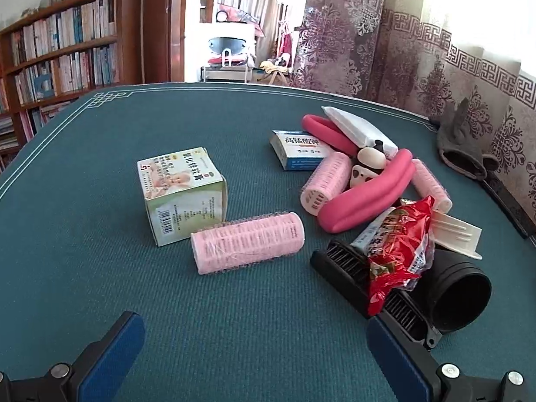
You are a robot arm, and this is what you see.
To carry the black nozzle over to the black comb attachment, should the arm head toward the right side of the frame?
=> No
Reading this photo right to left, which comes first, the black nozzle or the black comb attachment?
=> The black nozzle
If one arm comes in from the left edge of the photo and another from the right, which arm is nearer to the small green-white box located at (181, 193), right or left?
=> Left
